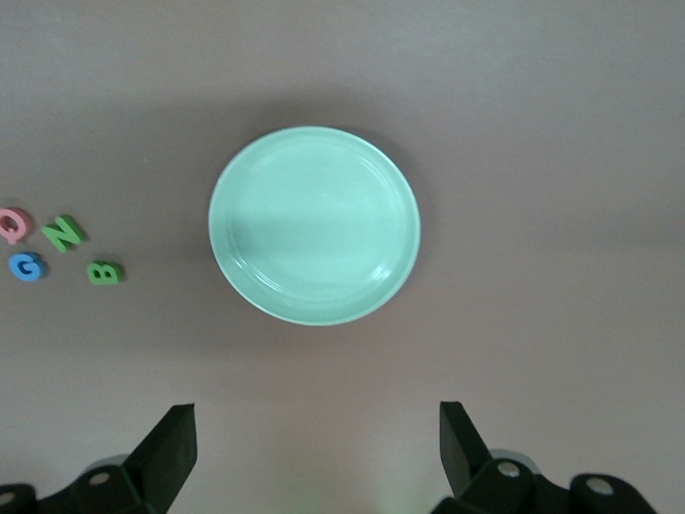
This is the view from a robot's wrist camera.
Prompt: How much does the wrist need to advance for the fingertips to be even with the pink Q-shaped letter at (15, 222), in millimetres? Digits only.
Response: 272

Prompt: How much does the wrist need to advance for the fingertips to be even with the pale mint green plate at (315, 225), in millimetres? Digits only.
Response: 257

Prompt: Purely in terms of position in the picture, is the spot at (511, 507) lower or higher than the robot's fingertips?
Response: lower

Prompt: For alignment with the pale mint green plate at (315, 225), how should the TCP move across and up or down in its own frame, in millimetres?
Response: left 16, up 63

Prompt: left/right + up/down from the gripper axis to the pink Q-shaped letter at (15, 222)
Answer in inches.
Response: left 12.9, up 2.6

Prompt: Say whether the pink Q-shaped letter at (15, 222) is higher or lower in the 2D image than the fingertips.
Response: higher

